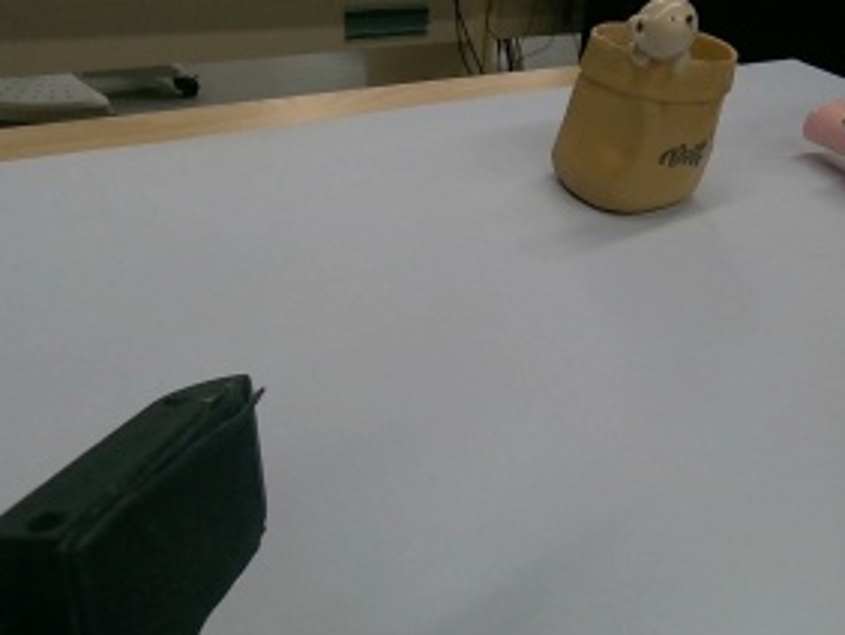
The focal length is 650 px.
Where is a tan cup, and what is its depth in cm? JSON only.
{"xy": [642, 112], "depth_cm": 30.7}
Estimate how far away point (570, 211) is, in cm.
34.0
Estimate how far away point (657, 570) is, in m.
0.180
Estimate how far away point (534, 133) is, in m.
0.417
